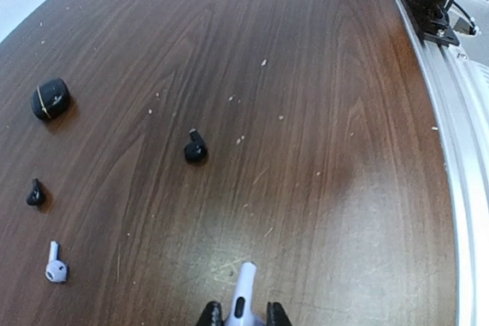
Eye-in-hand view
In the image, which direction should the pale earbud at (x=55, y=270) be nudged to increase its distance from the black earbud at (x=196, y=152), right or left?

Left

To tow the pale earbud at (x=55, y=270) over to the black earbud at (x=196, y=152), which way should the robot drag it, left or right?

Right

